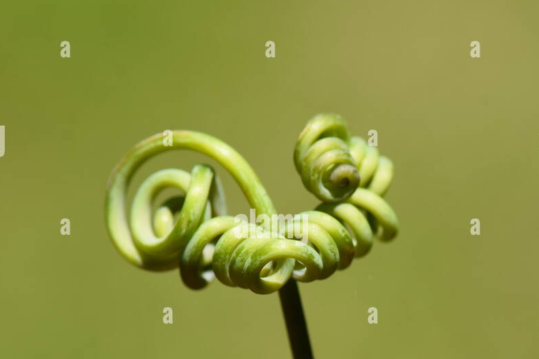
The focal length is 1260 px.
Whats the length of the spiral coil I'd guess 2.5 cm.
